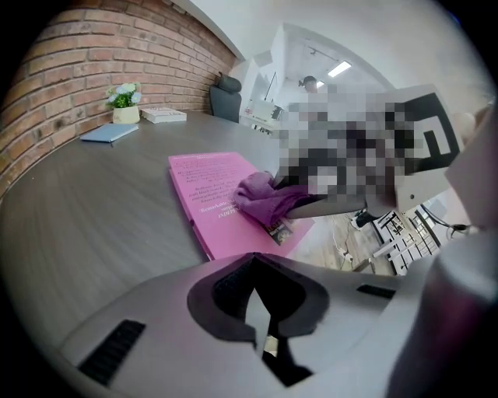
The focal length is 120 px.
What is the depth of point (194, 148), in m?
0.298
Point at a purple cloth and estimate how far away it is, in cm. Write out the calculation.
Pixel: (254, 195)
Endpoints: (254, 173), (286, 213)
Span in pixels = √((286 − 254)² + (213 − 173)²) = 51 px
Physical span ≈ 6.3 cm
Depth = focal length × physical span ÷ span in pixels = 120 × 6.3 ÷ 51 = 14.8 cm
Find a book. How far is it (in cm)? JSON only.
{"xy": [206, 180], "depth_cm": 17.2}
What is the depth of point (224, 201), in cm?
15.3
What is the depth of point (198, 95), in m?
0.784
